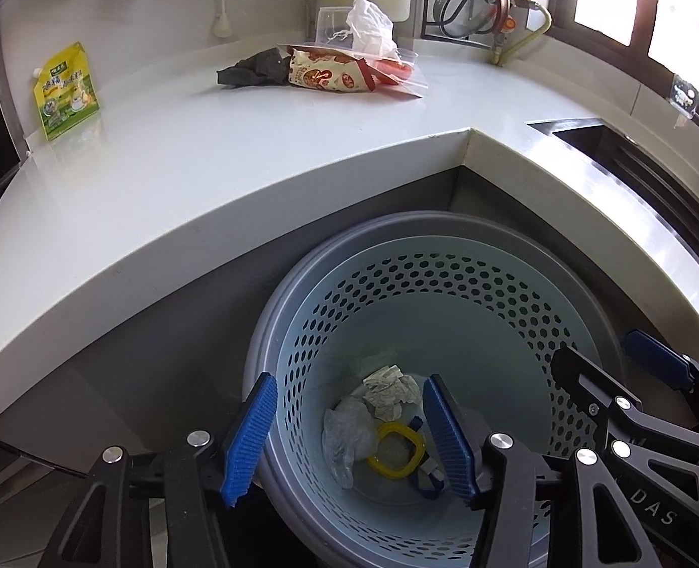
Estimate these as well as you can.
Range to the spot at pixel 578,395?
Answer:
About 9.9 centimetres.
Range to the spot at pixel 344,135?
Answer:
About 18.7 centimetres.
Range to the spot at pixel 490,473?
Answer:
About 6.1 centimetres.
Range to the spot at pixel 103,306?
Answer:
About 12.0 centimetres.
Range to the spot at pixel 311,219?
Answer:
About 18.4 centimetres.
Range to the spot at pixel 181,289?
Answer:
About 15.5 centimetres.
